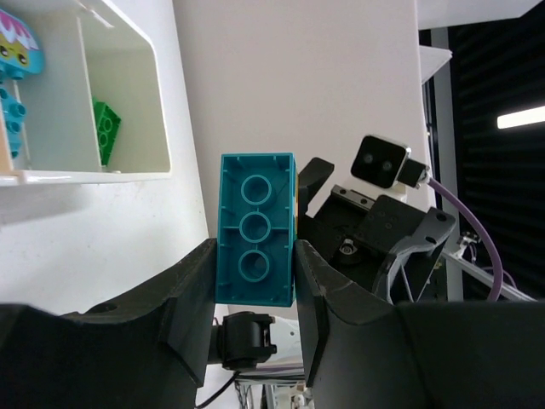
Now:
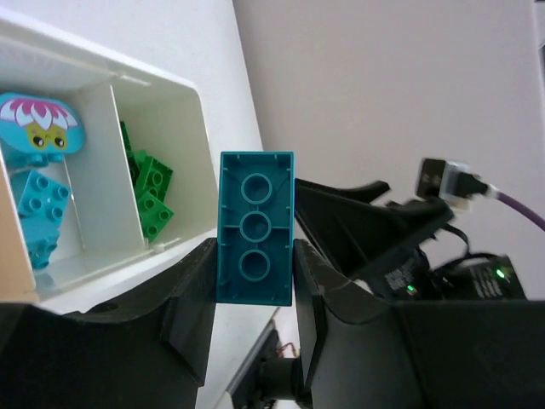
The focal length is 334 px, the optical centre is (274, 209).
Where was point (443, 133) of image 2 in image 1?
[351, 134]
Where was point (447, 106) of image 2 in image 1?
[355, 112]
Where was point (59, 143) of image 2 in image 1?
[21, 60]
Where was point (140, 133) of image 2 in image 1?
[90, 80]
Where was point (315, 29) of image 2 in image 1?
[247, 30]
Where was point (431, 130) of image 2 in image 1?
[341, 131]
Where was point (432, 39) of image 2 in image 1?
[345, 55]
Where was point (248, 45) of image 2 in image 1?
[182, 35]
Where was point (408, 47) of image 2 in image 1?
[326, 58]
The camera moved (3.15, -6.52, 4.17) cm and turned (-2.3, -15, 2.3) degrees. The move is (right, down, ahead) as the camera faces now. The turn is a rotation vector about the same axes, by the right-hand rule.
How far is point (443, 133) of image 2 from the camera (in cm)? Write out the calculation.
Match in image 1: (351, 134)
Lens distortion: small
Corrected for the turn = (351, 134) rotated by (2.3, 15, -2.3) degrees = (449, 106)
Disparity in y = 106 - 133 = -27 px
Pixels from centre = 106 - 209 = -103 px
Depth = (focal length * move down - pixels from centre * move ahead) / disparity = (334 * (-6.52) - (-103) * 4.17) / (-27) = (-2177.68 - (-429.51)) / (-27) = -1748.17 / (-27) = 64.7 cm
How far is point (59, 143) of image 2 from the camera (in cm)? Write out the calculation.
Match in image 1: (21, 60)
Lens distortion: small
Corrected for the turn = (21, 60) rotated by (2.3, 15, -2.3) degrees = (130, 74)
Disparity in x = 130 - 59 = 71 px
Pixels from centre = 130 - 274 = -144 px
Depth = (focal length * move right - pixels from centre * move ahead) / disparity = (334 * 3.15 - (-144) * 4.17) / 71 = (1052.1 - (-600.48)) / 71 = 1652.58 / 71 = 23.3 cm
